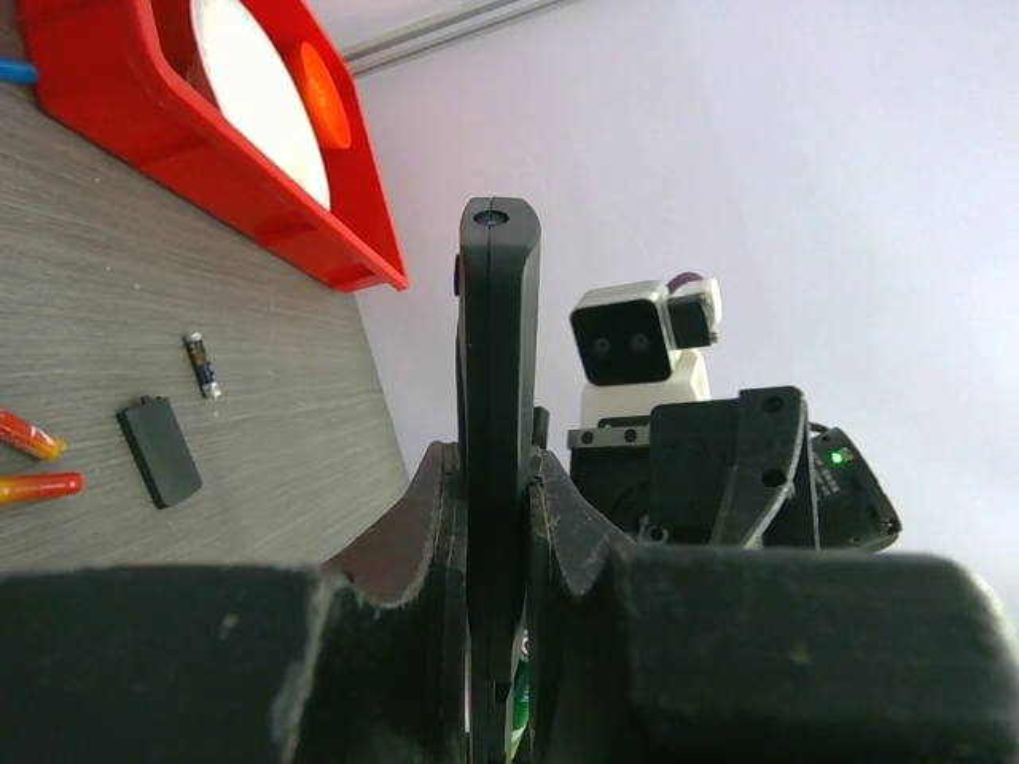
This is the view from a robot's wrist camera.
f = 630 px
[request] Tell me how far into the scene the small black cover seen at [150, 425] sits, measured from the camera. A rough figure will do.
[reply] 33 cm
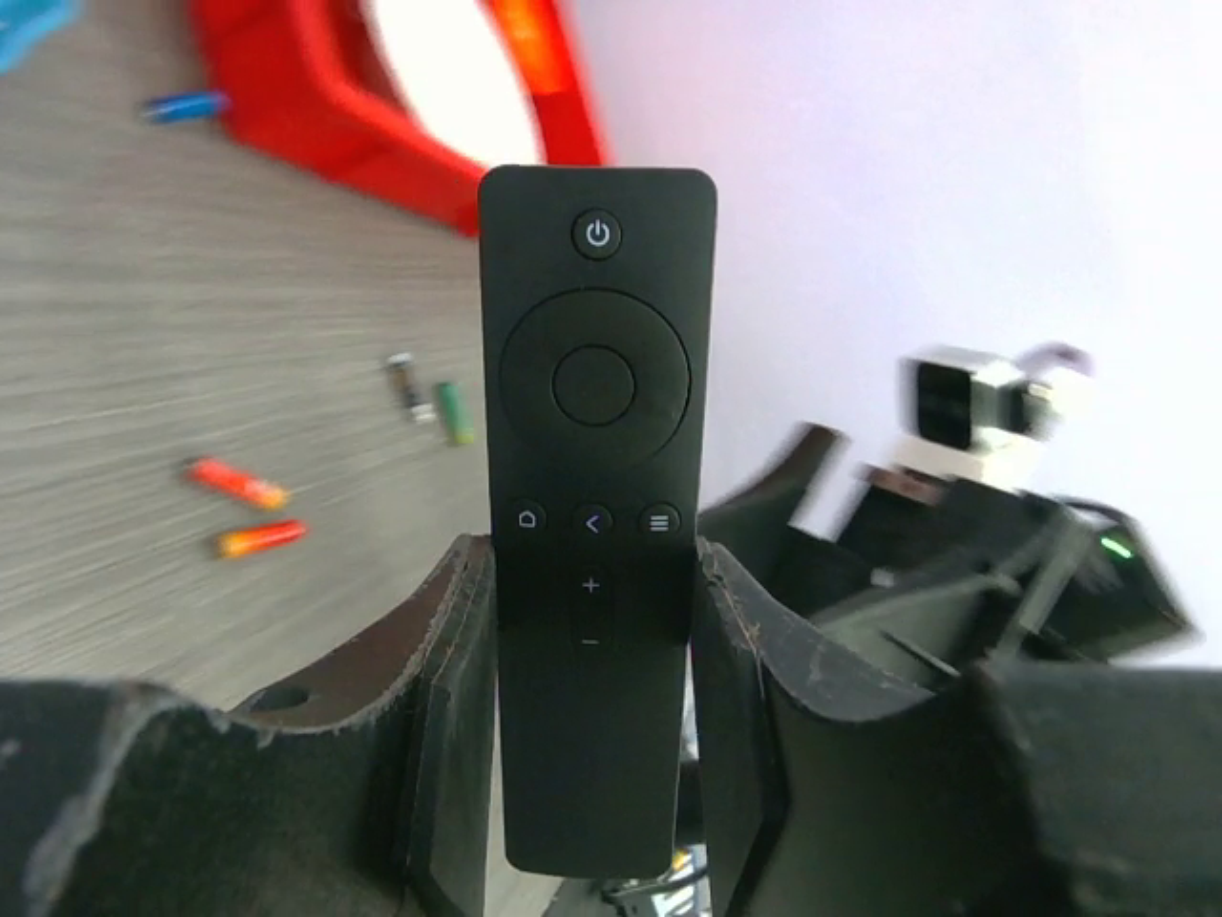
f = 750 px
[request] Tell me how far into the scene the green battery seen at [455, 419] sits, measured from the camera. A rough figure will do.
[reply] 49 cm
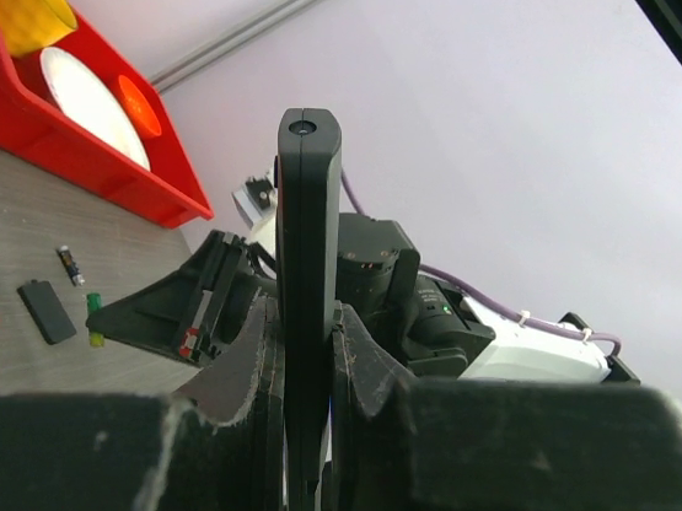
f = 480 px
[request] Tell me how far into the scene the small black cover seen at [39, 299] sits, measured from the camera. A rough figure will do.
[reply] 41 cm
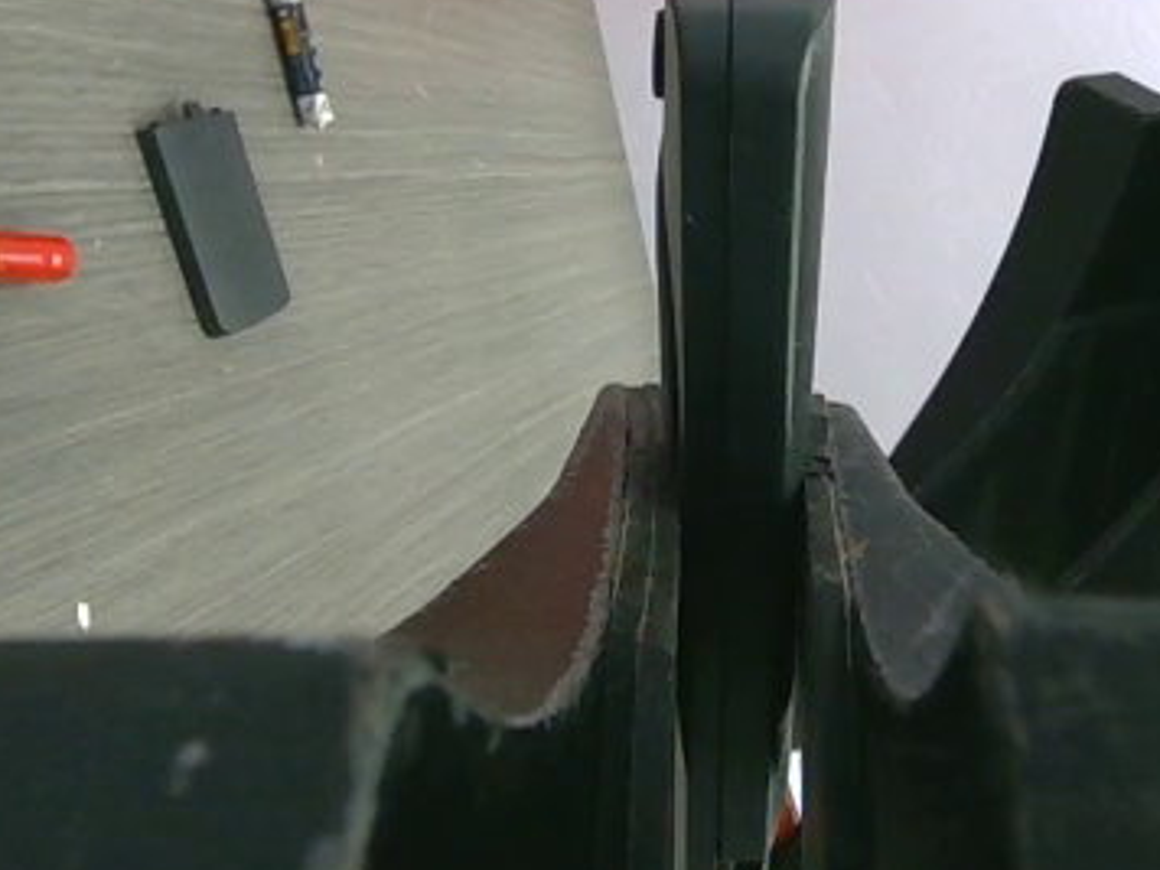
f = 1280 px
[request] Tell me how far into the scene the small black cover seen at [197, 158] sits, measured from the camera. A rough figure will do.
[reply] 33 cm
